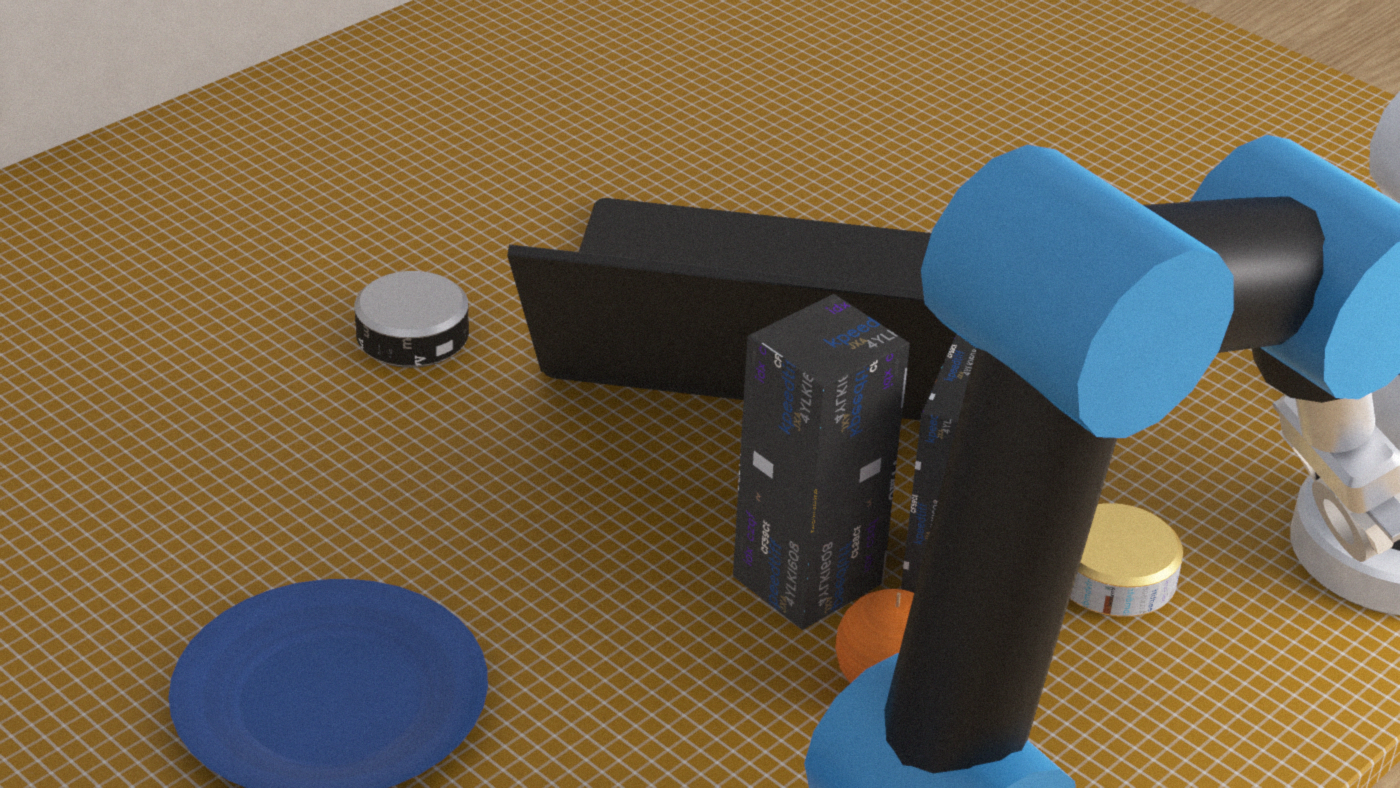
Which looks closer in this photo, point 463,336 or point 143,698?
point 143,698

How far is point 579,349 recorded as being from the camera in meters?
1.78

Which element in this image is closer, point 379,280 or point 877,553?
point 877,553

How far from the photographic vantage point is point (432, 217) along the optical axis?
2.00 metres

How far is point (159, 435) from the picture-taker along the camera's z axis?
176.4 centimetres

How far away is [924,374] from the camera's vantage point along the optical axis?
1728 millimetres

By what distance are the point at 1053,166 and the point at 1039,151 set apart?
0.02 m

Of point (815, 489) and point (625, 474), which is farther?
point (625, 474)

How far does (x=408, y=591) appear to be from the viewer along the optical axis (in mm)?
1617

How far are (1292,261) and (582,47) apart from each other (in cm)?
109.0

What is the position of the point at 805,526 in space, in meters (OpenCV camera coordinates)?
(0.067, 0.085, 1.576)

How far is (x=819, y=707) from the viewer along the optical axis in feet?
5.15

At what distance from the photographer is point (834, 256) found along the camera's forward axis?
1.96 metres

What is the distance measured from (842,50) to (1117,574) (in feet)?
2.54

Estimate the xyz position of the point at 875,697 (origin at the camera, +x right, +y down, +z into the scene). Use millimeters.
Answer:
(97, 167, 1360)

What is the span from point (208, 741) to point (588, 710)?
236mm

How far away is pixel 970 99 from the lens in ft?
7.19
